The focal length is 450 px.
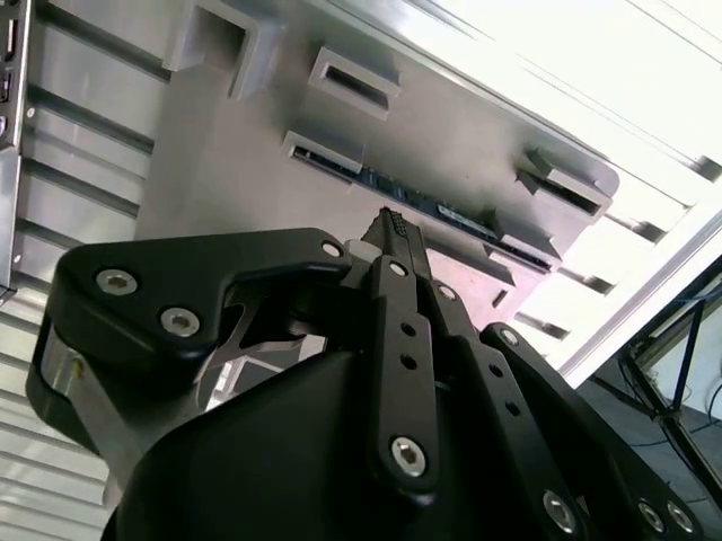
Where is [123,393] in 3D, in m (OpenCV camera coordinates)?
(-0.039, 0.021, 0.073)

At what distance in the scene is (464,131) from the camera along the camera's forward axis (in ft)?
0.690

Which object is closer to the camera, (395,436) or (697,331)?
(395,436)

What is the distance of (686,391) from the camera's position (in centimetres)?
127.6

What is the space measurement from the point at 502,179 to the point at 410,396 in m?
0.170

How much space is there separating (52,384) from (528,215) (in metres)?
0.213

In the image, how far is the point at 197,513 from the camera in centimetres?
5.3

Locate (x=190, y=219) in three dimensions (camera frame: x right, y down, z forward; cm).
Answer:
(-9.1, -2.6, 24.0)

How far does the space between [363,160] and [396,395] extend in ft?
0.527

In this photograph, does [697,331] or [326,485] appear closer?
[326,485]

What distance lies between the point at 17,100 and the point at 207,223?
0.099 metres

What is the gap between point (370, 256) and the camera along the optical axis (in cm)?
14.1

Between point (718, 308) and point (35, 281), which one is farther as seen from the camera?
point (718, 308)

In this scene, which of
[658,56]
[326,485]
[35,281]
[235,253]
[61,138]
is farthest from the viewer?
[35,281]

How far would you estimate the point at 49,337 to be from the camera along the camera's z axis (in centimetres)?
7.8

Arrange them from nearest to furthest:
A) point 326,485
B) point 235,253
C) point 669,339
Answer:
point 326,485
point 235,253
point 669,339

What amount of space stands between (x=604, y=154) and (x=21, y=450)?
1.554ft

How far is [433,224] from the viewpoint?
0.767ft

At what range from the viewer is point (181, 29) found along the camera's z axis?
0.158 m

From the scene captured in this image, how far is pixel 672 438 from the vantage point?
996 millimetres

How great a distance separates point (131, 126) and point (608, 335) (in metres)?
0.299

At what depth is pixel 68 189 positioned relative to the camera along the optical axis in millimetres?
241

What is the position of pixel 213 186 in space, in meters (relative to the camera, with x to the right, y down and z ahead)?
(-0.075, -0.041, 0.229)
